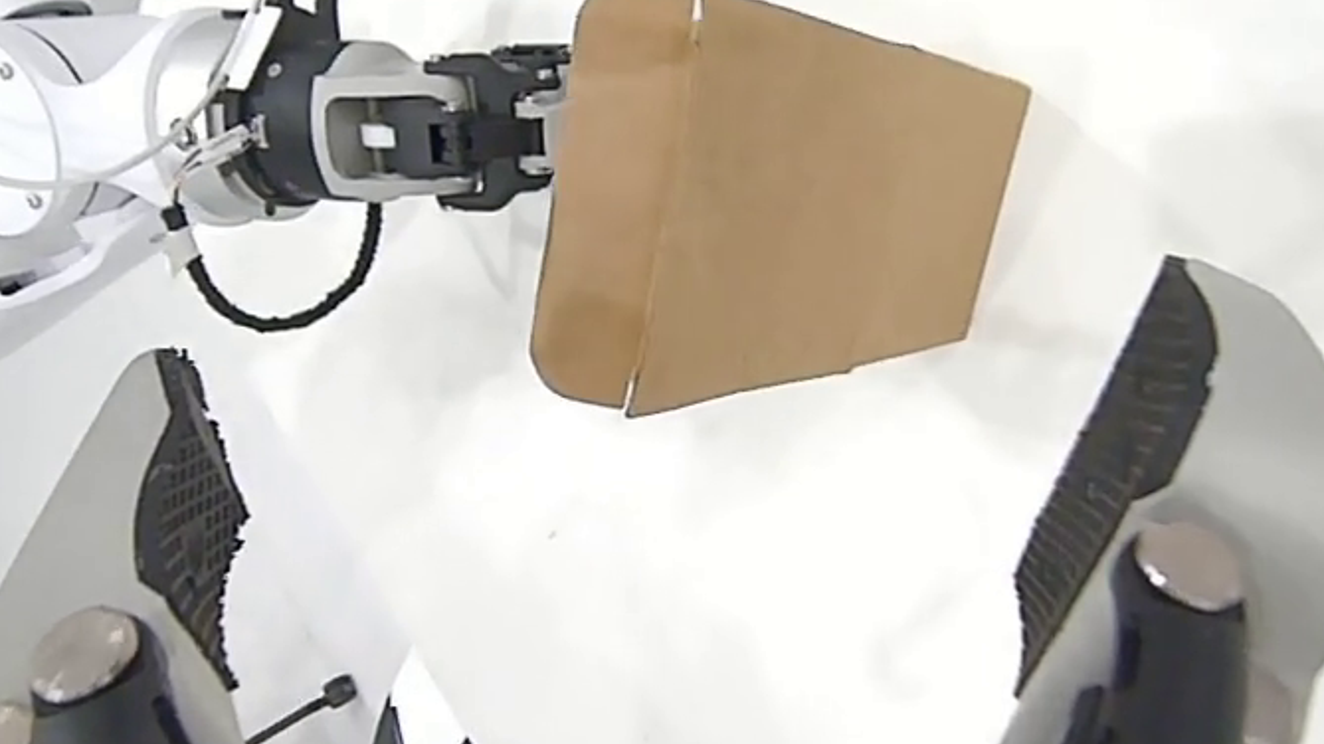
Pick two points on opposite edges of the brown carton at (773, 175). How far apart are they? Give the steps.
Physical span ≈ 7.7 cm
Edge pixels: (715, 397), (814, 20)
Span in pixels = √((814 − 715)² + (397 − 20)²) = 390 px
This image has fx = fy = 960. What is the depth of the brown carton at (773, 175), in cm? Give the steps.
Distance = focal length × physical span / span in pixels = 960 × 7.7 / 390 = 19.0 cm
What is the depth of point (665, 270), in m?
0.169
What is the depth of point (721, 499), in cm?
36.5
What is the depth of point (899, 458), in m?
0.317
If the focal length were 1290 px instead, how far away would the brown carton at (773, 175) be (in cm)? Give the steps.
Distance = focal length × physical span / span in pixels = 1290 × 7.7 / 390 = 25.5 cm
